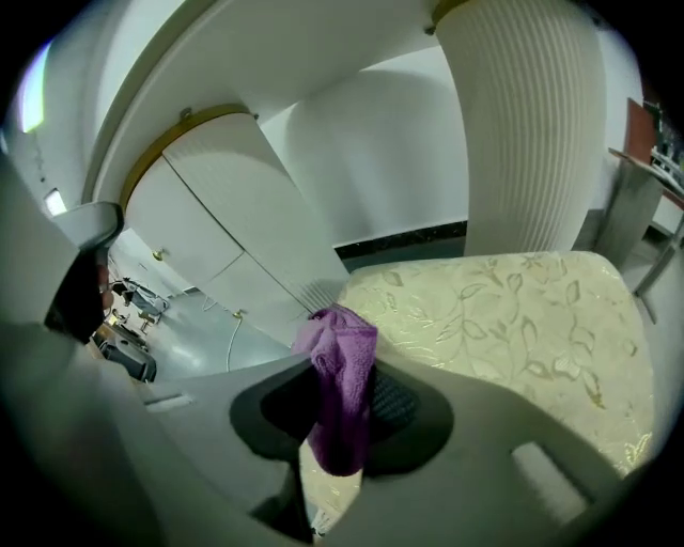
What distance separates point [400, 394] from the camera? Reply in plain English. The z-distance from the camera to point [400, 394] is 6.4 cm.
How distant is point [400, 394] from point [473, 293]? Reply in plain English. distance from point [473, 293] to point [400, 394] is roughly 10.3 cm
Camera-to-point [468, 296] range? Reply in plain English. The range from the camera to point [468, 296] is 11.2 cm.
Point [473, 293] and point [229, 325]: which one is nearer to the camera? Reply in plain English. Comparing how far point [473, 293] and point [229, 325] are from the camera, the nearer is point [473, 293].
does point [251, 284] sit closer to the lens than point [359, 136] does
Write 1 for yes and 0 for no. 1
